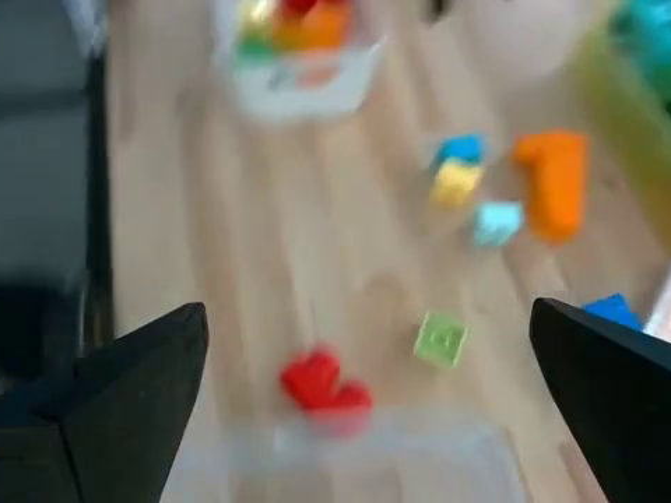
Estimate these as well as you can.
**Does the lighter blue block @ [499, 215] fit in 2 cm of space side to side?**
nope

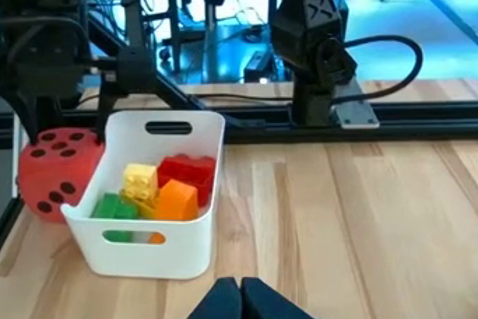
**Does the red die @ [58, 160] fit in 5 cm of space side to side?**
nope

